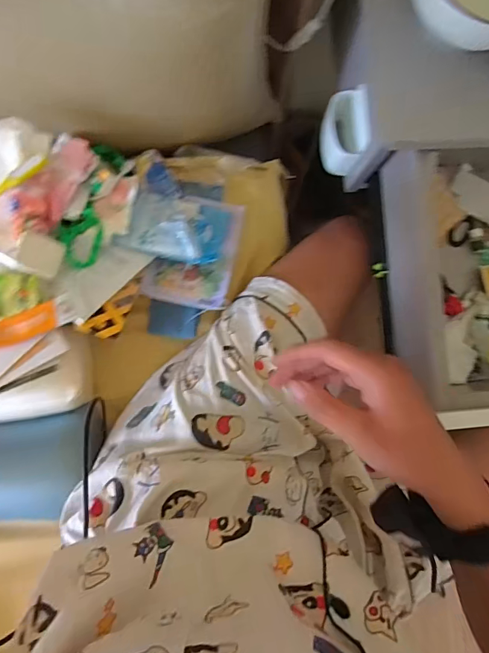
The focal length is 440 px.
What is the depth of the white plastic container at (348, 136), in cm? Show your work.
Endpoints: (341, 90), (346, 176)
Actual span ~ 11.6 cm
Apparent span = sqrt((346 - 341)**2 + (176 - 90)**2) = 86 px
Depth = focal length * actual span / apparent span = 440 * 11.6 / 86 = 59.3 cm
